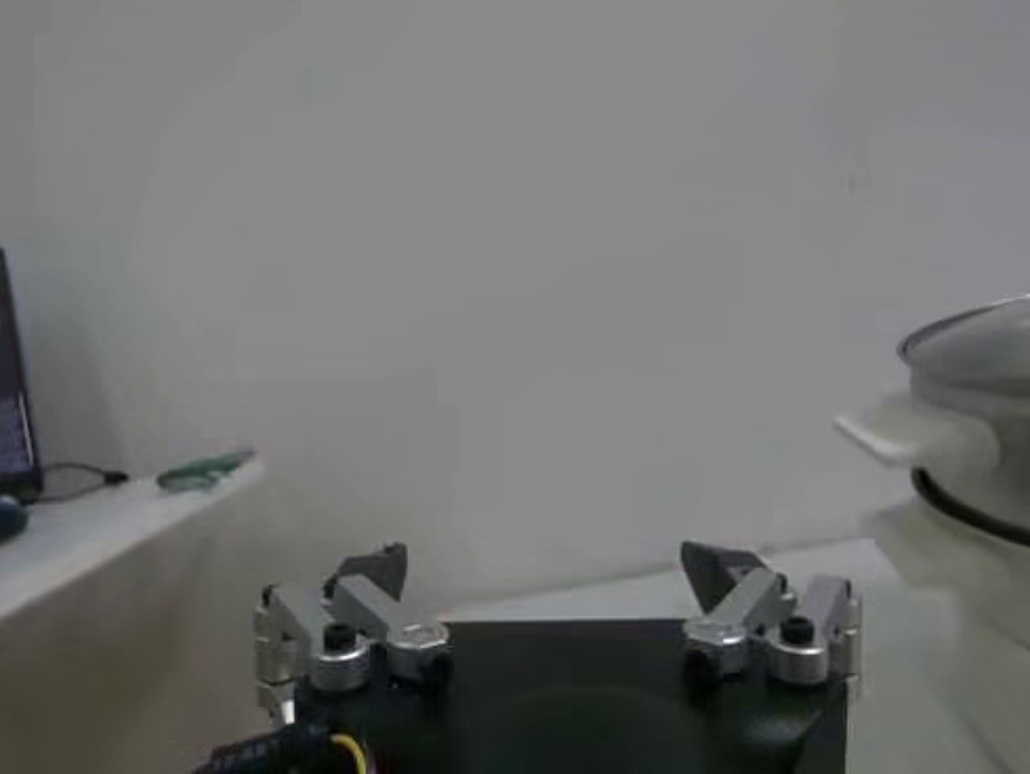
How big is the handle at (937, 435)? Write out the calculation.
True span ≈ 7.7 cm
Endpoints: (835, 420), (997, 444)
Apparent span = √((997 - 835)² + (444 - 420)²) = 164 px
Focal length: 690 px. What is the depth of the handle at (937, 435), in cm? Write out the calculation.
Depth = focal length × true span / apparent span = 690 × 7.7 / 164 = 32.4 cm
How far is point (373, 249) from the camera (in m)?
0.686
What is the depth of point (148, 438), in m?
0.754
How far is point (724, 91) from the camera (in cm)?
61.6
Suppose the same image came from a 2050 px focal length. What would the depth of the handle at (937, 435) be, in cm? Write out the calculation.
Depth = focal length × true span / apparent span = 2050 × 7.7 / 164 = 96.2 cm
